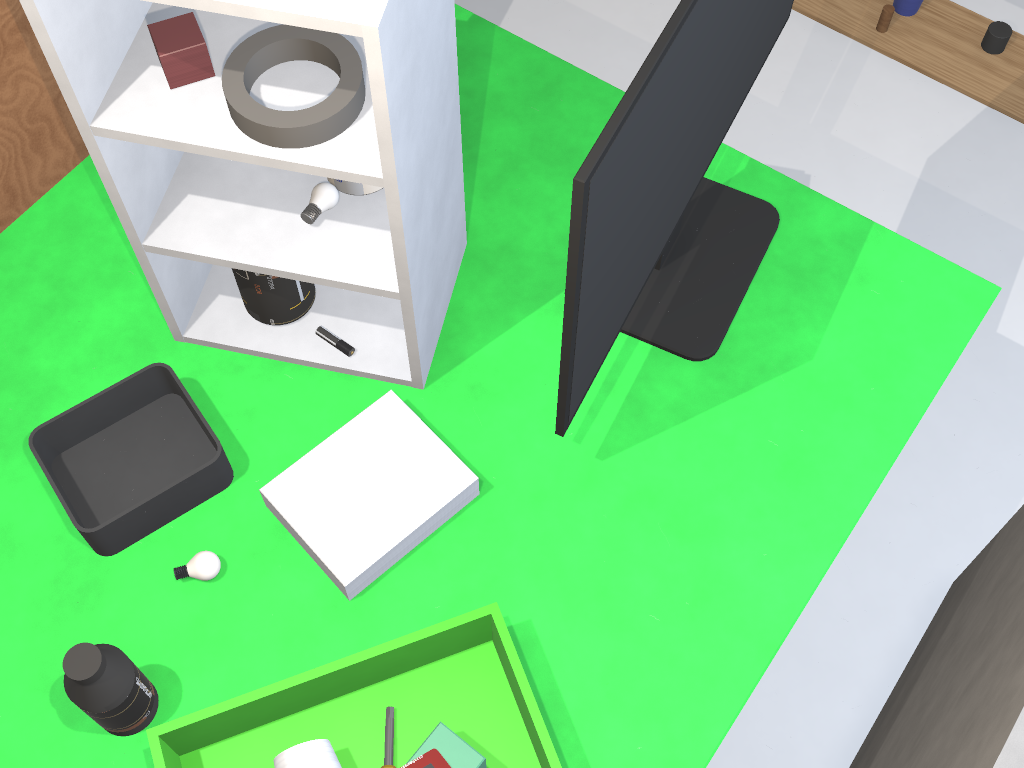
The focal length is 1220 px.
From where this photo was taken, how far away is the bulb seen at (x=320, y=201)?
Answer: ~109.7 centimeters
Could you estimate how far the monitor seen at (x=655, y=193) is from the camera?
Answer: ~102.0 centimeters
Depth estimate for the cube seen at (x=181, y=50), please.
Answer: ~95.1 centimeters
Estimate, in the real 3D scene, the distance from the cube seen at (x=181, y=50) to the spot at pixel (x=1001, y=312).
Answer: ~153.3 centimeters
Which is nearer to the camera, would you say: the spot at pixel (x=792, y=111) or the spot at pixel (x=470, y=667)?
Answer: the spot at pixel (x=470, y=667)
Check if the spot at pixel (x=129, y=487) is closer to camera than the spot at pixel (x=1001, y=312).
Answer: yes
